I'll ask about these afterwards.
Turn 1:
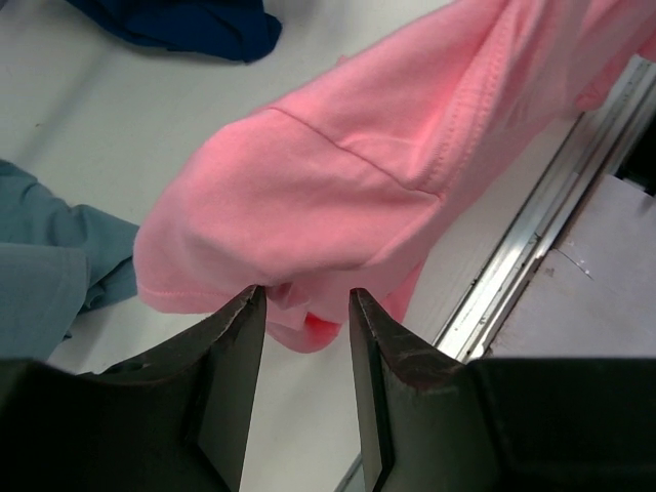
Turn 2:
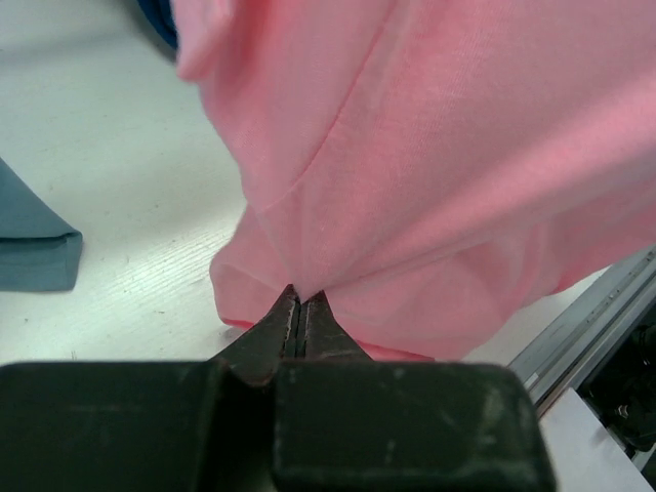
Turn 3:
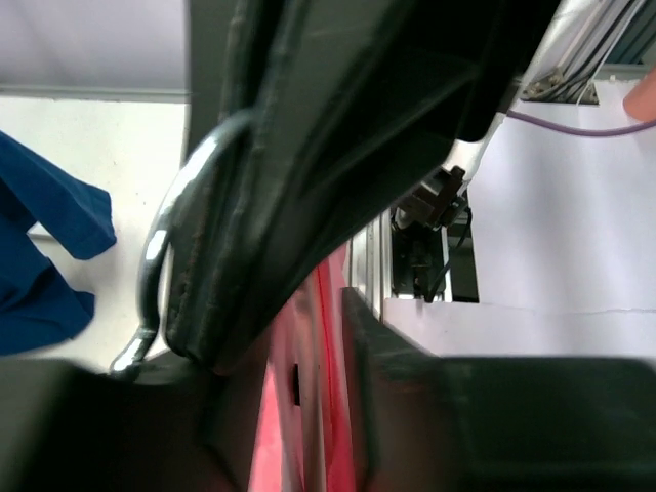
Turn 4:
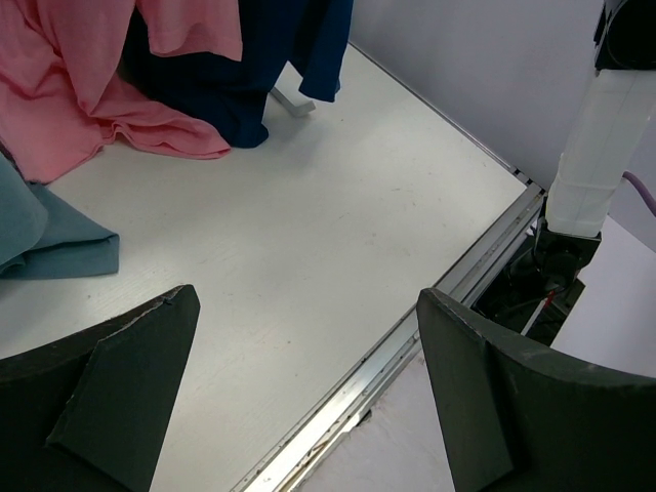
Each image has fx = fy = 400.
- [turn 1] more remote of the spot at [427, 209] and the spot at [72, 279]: the spot at [72, 279]
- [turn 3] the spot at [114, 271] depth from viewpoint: 0.537 m
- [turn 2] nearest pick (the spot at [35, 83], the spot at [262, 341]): the spot at [262, 341]
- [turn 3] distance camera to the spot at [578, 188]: 0.594 m
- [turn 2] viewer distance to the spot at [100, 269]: 0.323 m
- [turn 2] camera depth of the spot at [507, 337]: 0.378 m
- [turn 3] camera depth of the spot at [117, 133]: 0.636 m
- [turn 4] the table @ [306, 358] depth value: 0.452 m
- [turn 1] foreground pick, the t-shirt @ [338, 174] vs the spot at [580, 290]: the t-shirt @ [338, 174]
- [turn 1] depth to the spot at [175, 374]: 0.069 m
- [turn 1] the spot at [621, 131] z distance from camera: 0.392 m
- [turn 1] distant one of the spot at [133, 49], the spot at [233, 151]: the spot at [133, 49]
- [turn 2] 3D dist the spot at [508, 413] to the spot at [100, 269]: 0.349 m
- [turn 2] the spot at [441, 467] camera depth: 0.029 m
